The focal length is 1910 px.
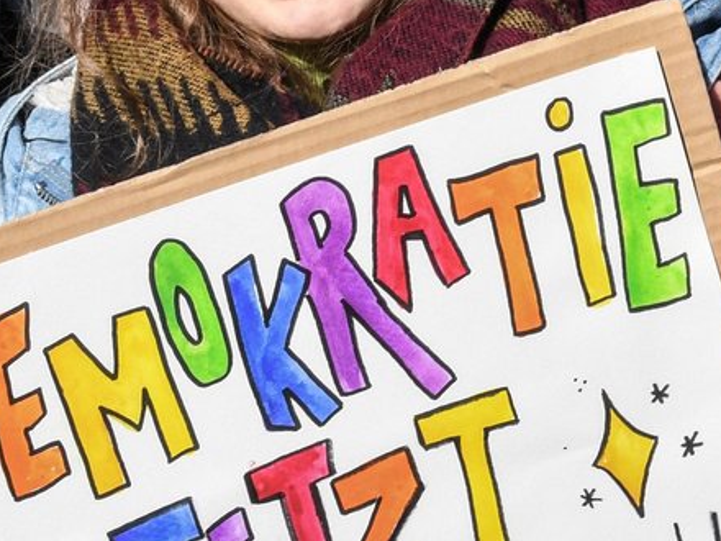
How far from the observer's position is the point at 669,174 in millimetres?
1762

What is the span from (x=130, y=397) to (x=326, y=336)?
187 mm

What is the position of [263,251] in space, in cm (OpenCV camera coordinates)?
(-9, -2, 172)

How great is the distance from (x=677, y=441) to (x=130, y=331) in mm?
505

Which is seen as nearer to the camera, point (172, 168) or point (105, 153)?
point (172, 168)

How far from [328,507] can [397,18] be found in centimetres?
56

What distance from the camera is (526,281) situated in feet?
5.79

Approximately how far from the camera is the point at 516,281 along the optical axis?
176 centimetres

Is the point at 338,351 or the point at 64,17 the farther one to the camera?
the point at 64,17

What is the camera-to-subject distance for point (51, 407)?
1.69m

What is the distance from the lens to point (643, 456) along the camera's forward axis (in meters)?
1.78

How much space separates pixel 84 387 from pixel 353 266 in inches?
10.5

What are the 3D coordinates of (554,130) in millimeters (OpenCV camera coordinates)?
(174, -127, 1753)

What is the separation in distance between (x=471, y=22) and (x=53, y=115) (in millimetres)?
473

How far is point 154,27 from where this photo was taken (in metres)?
2.12

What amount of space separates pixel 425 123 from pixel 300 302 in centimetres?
20

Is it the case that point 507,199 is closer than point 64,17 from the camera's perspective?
Yes

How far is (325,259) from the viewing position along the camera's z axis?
5.71 feet

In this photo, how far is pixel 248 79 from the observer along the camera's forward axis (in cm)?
211

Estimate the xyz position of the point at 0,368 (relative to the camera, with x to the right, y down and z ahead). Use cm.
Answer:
(-32, 9, 168)

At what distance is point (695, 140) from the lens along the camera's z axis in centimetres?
176
